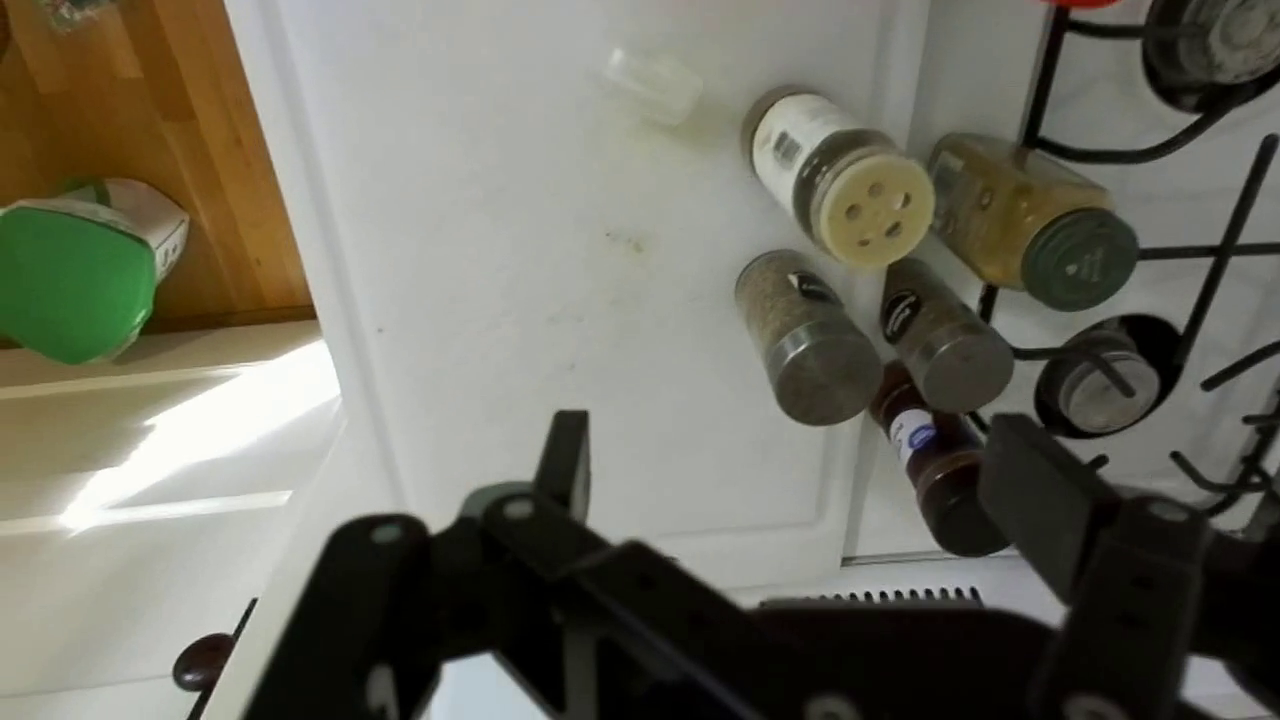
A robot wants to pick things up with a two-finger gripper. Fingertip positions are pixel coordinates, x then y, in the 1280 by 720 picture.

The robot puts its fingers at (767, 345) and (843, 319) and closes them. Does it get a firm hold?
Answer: No

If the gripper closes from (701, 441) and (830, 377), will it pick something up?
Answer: No

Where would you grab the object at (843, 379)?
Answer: [[742, 379], [880, 310]]

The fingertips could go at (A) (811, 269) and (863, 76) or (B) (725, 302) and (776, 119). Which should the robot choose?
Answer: A

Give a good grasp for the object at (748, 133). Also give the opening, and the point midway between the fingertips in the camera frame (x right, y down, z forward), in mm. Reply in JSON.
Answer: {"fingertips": [[776, 244], [911, 114]], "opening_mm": 64, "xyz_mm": [72, -66, 267]}

